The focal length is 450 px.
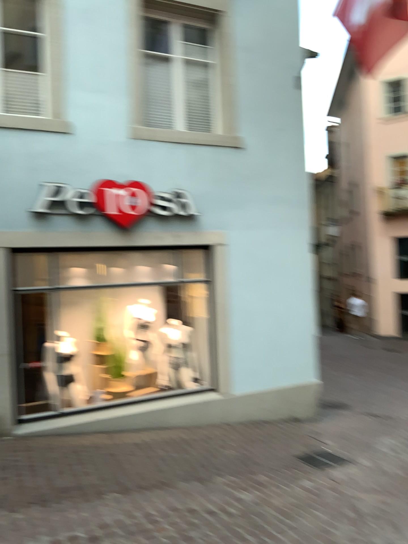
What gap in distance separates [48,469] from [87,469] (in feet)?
1.01

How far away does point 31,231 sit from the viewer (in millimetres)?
4605

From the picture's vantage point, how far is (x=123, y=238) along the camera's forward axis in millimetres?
4902

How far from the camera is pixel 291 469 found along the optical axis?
424cm

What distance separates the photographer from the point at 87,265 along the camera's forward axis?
4.96 metres

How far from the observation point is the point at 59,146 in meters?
4.78

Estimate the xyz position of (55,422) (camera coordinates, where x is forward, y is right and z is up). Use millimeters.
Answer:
(4730, -1542, -1636)

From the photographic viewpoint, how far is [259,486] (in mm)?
3785

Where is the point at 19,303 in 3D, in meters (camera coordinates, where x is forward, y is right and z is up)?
(4.57, -1.86, -0.38)

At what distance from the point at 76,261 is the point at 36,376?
1261mm

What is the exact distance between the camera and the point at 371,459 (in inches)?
184

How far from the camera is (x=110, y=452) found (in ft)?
13.9

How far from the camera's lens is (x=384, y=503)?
11.9 feet

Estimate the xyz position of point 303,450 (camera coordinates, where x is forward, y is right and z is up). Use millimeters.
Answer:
(4816, 1071, -1959)
